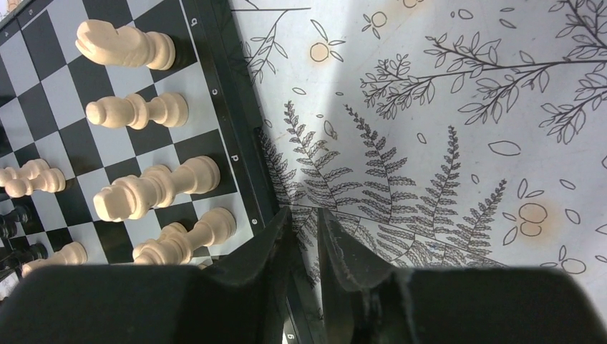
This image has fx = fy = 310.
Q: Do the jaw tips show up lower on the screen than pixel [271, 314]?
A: no
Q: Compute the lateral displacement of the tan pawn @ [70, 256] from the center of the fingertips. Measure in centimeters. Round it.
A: 17 cm to the left
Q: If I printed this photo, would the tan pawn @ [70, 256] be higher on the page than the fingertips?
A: no
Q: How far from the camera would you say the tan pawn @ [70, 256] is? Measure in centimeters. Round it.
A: 22 cm
